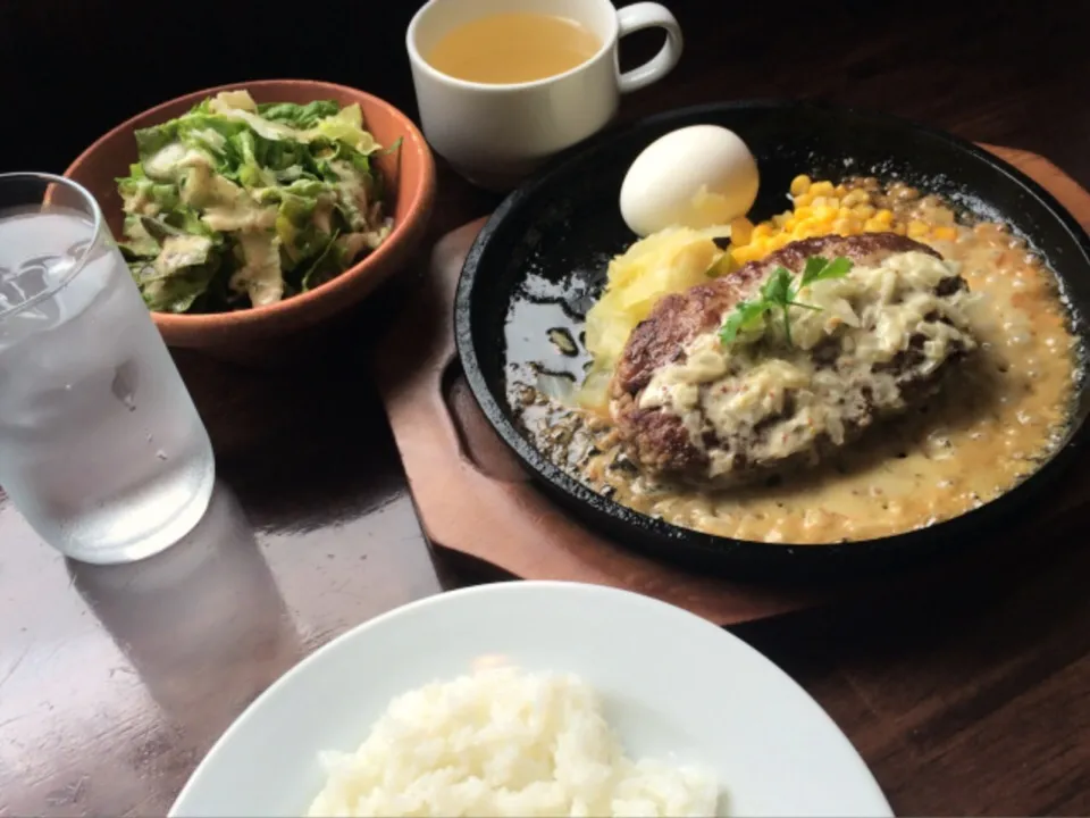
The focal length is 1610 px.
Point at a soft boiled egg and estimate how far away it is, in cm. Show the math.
Pixel: (689, 181)
Edges: (621, 205), (754, 159)
Size in the image = √((754 − 621)² + (205 − 159)²) = 141 px
Actual size ≈ 5.8 cm
Distance from the camera = focal length × actual size / size in the image = 1610 × 5.8 / 141 = 66.2 cm
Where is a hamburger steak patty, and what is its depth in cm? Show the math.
Pixel: (801, 380)
Edges: (617, 424), (961, 315)
Size in the image = √((961 − 617)² + (424 − 315)²) = 361 px
Actual size ≈ 13.1 cm
Distance from the camera = focal length × actual size / size in the image = 1610 × 13.1 / 361 = 58.4 cm
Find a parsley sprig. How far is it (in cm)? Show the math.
Pixel: (782, 295)
Edges: (719, 335), (848, 258)
Size in the image = √((848 − 719)² + (335 − 258)²) = 150 px
Actual size ≈ 5.4 cm
Distance from the camera = focal length × actual size / size in the image = 1610 × 5.4 / 150 = 58.0 cm
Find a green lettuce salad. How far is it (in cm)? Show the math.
Pixel: (249, 202)
Edges: (122, 243), (371, 164)
Size in the image = √((371 − 122)² + (243 − 164)²) = 261 px
Actual size ≈ 10.4 cm
Distance from the camera = focal length × actual size / size in the image = 1610 × 10.4 / 261 = 64.2 cm
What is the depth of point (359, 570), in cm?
58.8
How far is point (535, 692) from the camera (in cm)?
49.7
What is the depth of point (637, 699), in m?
0.501
